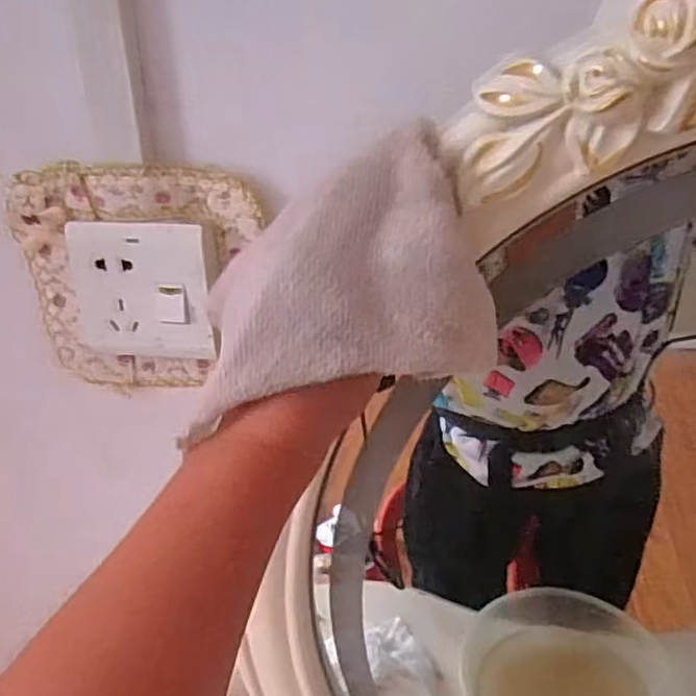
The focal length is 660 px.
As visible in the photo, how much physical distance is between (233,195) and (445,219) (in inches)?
6.68

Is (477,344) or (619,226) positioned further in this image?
(619,226)

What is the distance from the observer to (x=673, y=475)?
1.968 meters

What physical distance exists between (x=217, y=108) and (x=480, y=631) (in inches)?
28.94

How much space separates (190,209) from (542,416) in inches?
19.31

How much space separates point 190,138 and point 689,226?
0.461 m

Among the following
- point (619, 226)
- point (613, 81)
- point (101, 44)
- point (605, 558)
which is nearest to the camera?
point (613, 81)

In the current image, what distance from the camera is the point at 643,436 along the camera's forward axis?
32.85 inches

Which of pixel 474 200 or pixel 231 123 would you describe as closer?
pixel 474 200

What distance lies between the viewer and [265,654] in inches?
16.03

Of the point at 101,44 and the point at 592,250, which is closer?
the point at 101,44

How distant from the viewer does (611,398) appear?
0.761m

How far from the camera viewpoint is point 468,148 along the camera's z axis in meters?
0.254

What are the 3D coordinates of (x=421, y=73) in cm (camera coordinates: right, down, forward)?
(4.5, -16.7, 40.3)

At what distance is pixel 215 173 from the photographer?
373 millimetres

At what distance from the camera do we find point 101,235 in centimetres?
38.7

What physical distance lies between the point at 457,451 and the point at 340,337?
67.7cm

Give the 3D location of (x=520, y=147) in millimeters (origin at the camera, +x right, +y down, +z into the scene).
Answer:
(64, -74, 246)

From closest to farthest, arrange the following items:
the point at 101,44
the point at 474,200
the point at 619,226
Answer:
the point at 474,200 < the point at 101,44 < the point at 619,226

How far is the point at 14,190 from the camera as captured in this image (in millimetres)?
386

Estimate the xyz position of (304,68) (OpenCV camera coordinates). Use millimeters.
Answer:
(-25, -165, 391)

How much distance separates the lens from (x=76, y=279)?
1.348 feet

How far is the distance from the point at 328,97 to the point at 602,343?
0.392 meters
